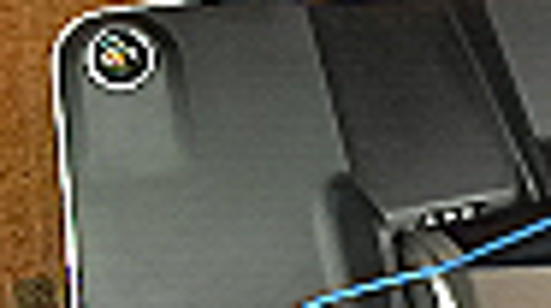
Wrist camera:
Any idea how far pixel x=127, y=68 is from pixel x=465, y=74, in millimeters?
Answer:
Roughly 331 millimetres.
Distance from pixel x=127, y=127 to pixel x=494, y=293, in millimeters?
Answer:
Roughly 296 millimetres.
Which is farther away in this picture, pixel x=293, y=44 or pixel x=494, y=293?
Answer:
Pixel x=293, y=44.
